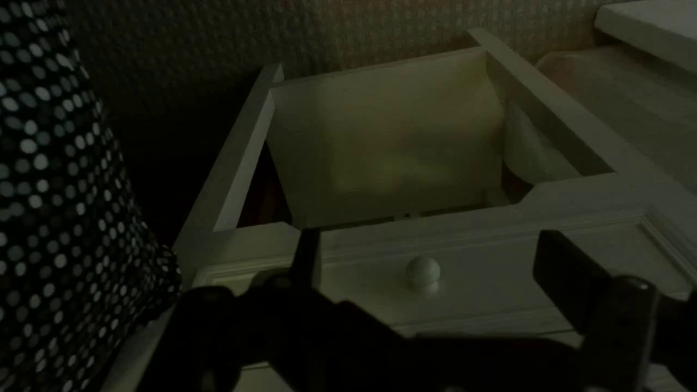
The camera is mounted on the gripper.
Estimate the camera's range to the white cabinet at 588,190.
The depth is 275 millimeters.
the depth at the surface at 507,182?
632 millimeters, roughly.
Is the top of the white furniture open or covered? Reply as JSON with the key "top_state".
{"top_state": "open"}
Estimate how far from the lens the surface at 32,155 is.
It's 142 millimeters away.
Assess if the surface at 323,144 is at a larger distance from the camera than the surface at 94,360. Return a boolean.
True
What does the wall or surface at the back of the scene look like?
It is dark and covered in a small repeating pattern.
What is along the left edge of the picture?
It is something black covered in pale polka dots, which looks like fabric.
